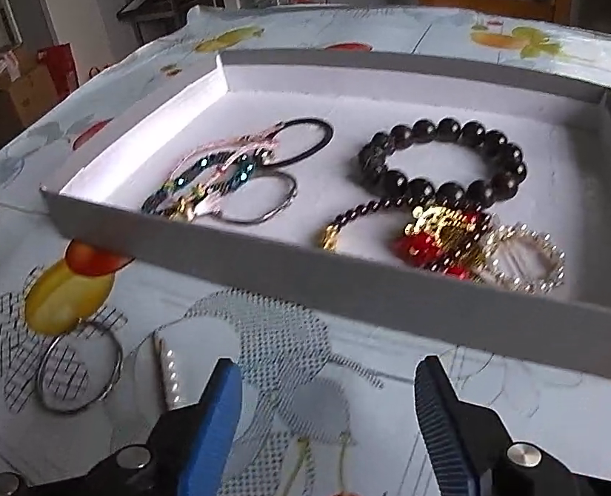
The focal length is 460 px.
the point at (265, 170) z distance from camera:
25.4cm
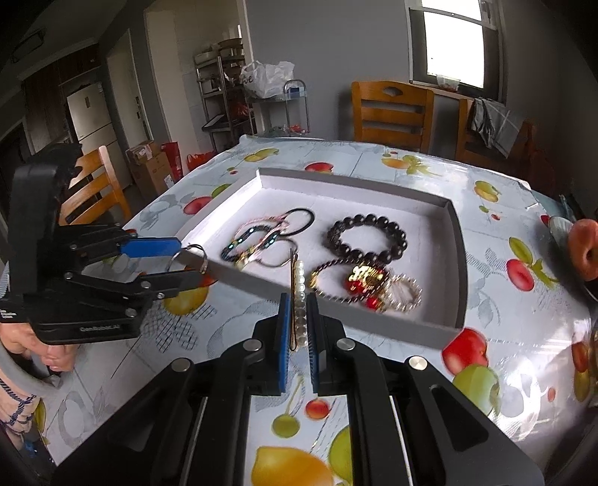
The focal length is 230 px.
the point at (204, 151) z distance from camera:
230.9cm
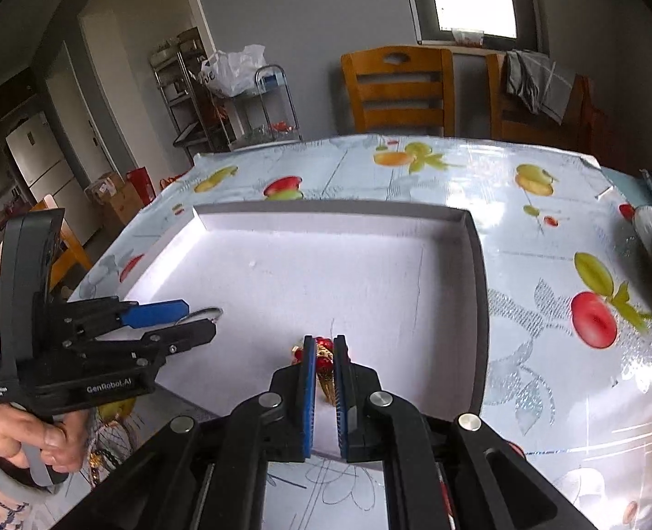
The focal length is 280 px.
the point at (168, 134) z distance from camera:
199.8cm
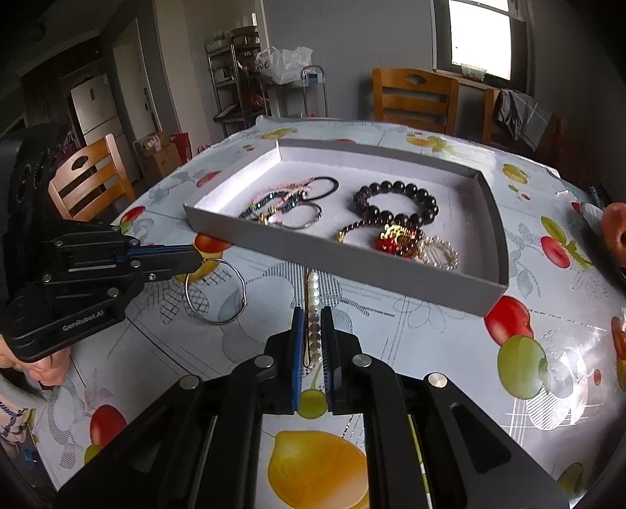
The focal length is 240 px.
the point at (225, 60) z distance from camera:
166.2cm
